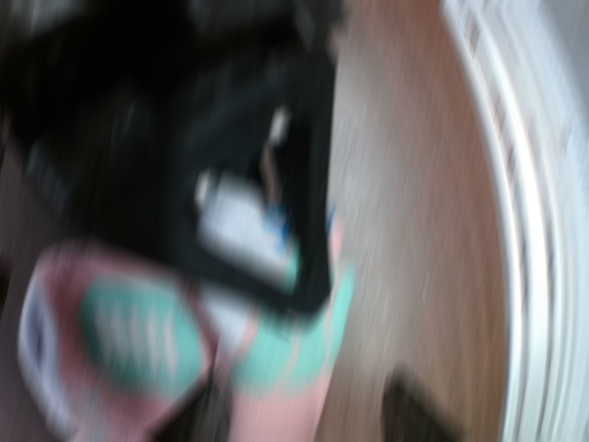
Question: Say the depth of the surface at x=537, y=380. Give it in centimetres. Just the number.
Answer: 15.7

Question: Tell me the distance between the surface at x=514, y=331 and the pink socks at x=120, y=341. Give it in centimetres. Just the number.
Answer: 20.3

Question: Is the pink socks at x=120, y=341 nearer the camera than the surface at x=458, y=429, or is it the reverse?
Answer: pink socks at x=120, y=341

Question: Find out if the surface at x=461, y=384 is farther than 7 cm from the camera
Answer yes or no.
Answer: Yes

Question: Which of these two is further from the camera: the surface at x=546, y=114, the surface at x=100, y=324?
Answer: surface at x=546, y=114

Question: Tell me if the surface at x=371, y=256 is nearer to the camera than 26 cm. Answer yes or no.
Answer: Yes

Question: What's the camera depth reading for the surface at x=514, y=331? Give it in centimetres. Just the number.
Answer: 15.1

